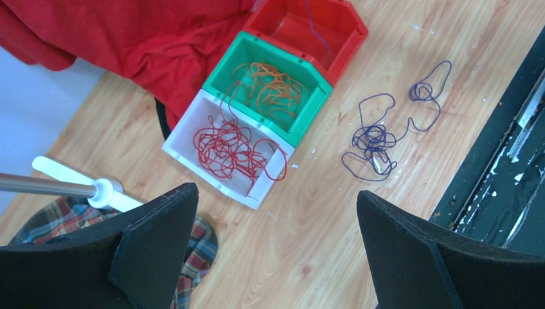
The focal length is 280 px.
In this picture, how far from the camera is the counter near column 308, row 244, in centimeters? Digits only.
45.5
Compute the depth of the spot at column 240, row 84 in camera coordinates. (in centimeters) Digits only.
52.1
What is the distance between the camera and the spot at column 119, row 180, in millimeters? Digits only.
547
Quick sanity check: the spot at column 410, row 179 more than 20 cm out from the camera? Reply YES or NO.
YES
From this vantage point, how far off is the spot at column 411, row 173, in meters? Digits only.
0.447
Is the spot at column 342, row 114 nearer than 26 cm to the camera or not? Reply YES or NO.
NO
